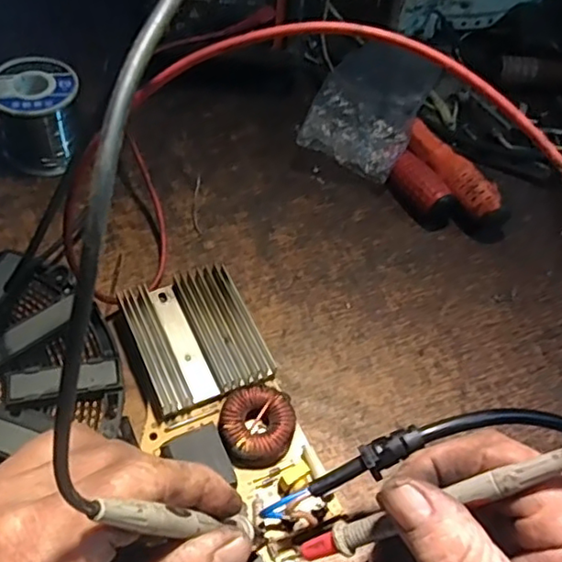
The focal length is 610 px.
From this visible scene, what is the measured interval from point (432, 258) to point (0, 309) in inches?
9.66

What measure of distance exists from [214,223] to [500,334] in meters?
0.177

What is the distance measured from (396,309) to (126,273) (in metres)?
0.154

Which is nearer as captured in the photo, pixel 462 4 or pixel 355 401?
pixel 355 401

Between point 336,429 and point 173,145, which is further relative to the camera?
point 173,145

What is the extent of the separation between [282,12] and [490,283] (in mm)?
229

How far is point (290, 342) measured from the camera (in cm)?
32.6

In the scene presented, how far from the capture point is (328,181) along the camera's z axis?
15.79 inches

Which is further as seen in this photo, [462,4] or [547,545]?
[462,4]

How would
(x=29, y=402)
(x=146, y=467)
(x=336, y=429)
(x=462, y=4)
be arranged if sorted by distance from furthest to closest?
1. (x=462, y=4)
2. (x=336, y=429)
3. (x=29, y=402)
4. (x=146, y=467)

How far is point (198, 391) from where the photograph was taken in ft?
0.959

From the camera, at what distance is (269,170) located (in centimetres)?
39.9

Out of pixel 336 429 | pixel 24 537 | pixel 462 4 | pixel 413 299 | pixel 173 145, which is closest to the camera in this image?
pixel 24 537

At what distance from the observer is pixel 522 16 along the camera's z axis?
19.37 inches

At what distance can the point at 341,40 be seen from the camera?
48.2 centimetres

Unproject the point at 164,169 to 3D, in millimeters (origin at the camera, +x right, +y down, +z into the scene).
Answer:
(-75, -72, 390)

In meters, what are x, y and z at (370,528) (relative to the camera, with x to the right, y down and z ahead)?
(0.034, 0.095, 0.233)

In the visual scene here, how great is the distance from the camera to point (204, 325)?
31.3 cm

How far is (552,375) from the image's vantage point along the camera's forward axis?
335 mm

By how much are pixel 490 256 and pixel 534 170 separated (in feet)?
0.293

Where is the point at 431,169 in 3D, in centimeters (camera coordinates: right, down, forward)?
(9.3, -6.9, 38.7)

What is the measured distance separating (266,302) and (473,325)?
0.117m

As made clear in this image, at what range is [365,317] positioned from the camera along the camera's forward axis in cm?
34.1
